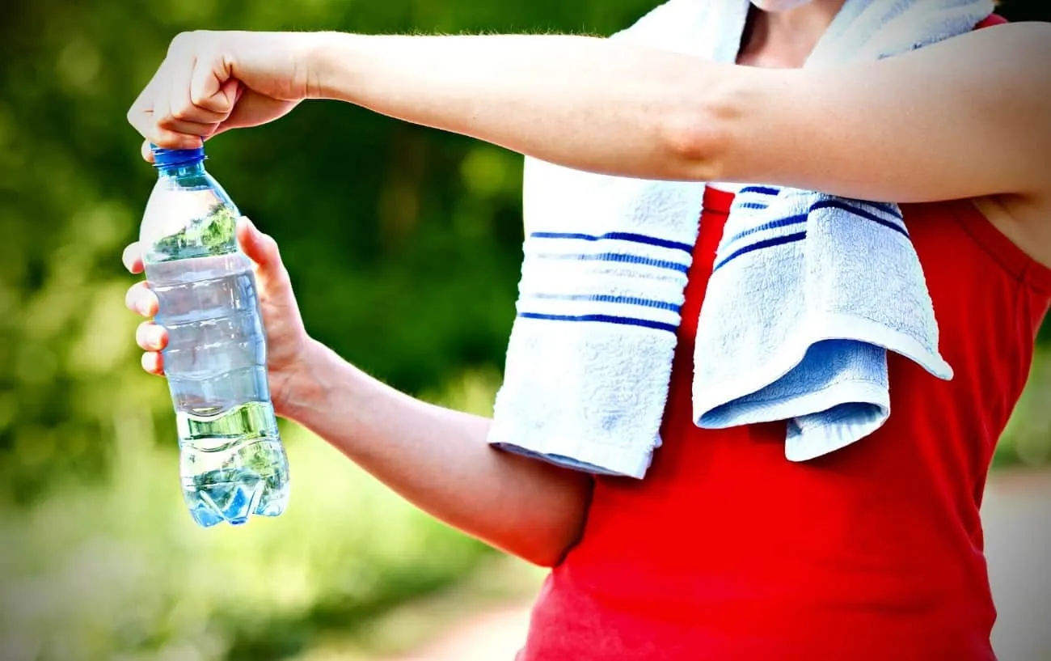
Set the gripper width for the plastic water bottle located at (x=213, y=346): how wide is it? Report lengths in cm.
5.8
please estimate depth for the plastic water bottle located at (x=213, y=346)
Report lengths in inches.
43.2
